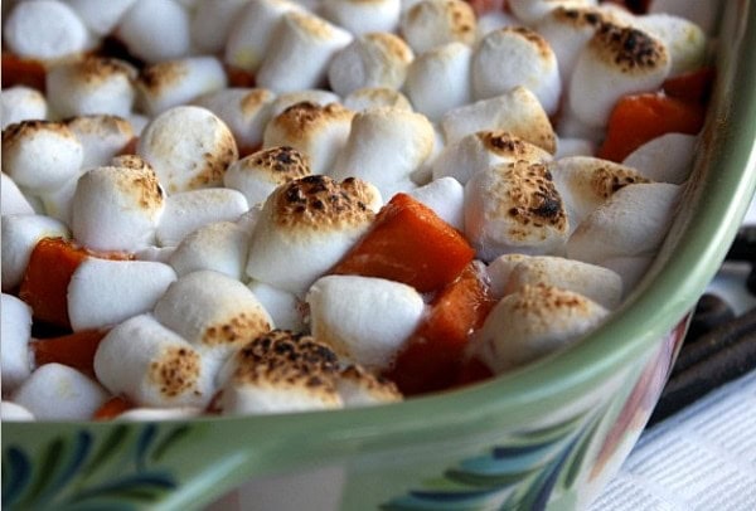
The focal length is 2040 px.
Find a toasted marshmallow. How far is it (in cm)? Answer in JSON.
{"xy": [533, 326], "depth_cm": 23.3}
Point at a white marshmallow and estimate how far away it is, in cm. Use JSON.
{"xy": [309, 229], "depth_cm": 25.2}
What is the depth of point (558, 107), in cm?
30.4
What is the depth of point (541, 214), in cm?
26.0
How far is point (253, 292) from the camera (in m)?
0.255
